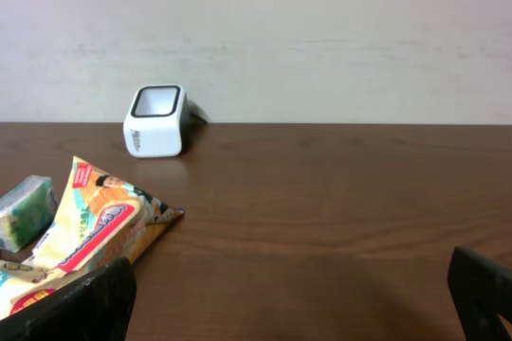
In this image, the cream snack packet seen at (112,218) sits on the gripper's left.
Measured along the approach axis, the fingertips are short of the cream snack packet seen at (112,218) by 167 millimetres.
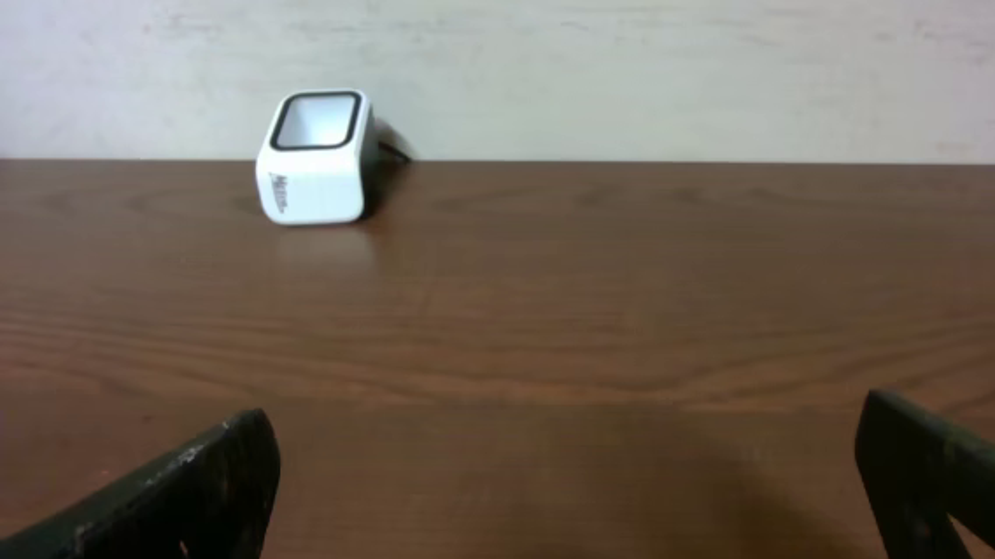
In this image, the white barcode scanner seen at (309,160) sits on the gripper's left.
Measured along the approach axis, the fingertips are short of the white barcode scanner seen at (309,160) by 378 millimetres.
